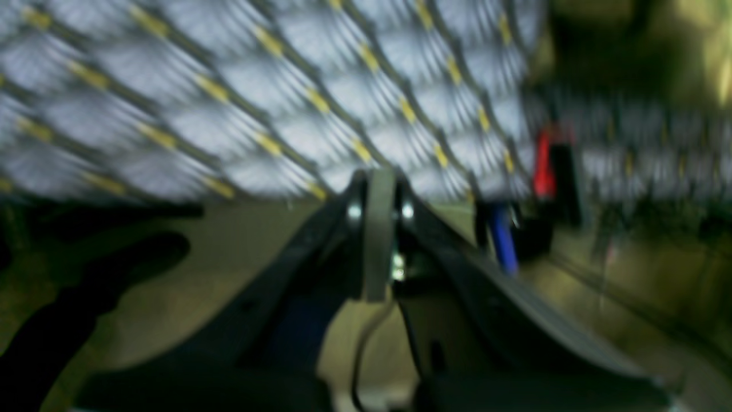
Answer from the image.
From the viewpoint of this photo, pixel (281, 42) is 11.3 cm away.
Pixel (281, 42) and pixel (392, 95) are 4.6 cm apart.
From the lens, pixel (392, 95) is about 12.8 cm away.
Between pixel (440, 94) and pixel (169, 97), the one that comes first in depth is pixel (169, 97).
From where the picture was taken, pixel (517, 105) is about 13.8 cm away.
